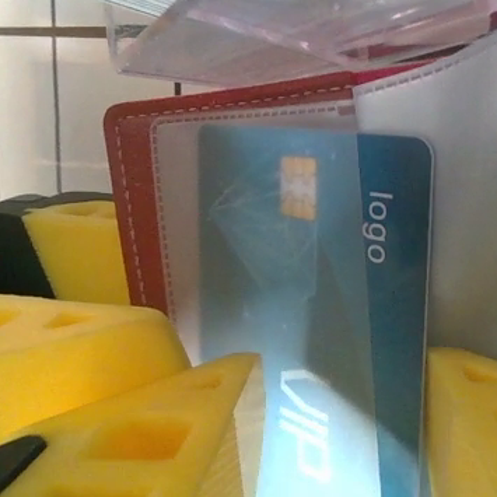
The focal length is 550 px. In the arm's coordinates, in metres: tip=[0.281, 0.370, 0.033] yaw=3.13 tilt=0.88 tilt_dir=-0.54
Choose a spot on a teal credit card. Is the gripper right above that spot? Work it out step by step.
Teal credit card: pixel (304, 280)
Going straight down, the gripper lands at: (342, 378)
Gap right in the image ≈ -0.007 m
Gap up in the image ≈ 0.016 m
Image right, in the arm's axes = (cos(yaw), sin(yaw)) = (cos(3.13), sin(3.13)) = (-1.000, 0.012)
Image up, in the arm's axes = (-sin(yaw), cos(yaw)) = (-0.012, -1.000)
Move = gap right × image right + gap up × image up = -0.007 × (-1.000, 0.012) + 0.016 × (-0.012, -1.000) = (0.007, -0.016) m
New position = tip + move = (0.281, 0.370) + (0.007, -0.016) = (0.288, 0.354) m
Length of the move = √(0.007² + (-0.016)²) = 0.017 m
Lined up (within 0.02 m)? 0.017 < 0.02, so yes
